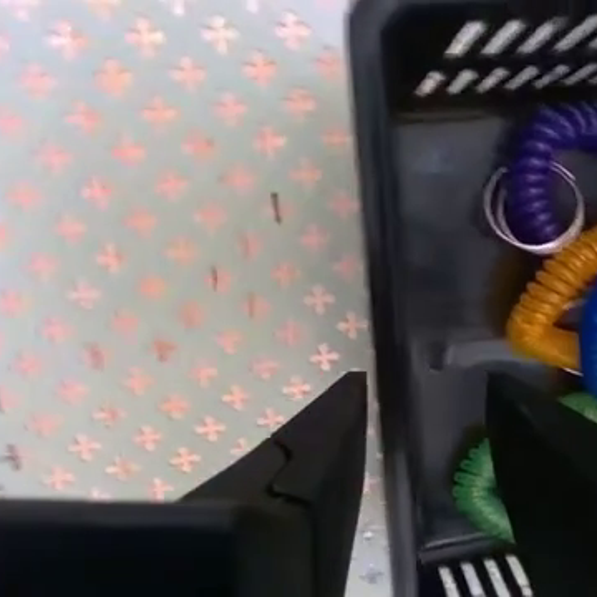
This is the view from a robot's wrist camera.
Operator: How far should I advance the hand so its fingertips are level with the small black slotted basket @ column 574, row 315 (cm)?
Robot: Estimated 3.0 cm.
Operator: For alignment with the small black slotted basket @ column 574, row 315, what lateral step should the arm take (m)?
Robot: About 0.039 m right.
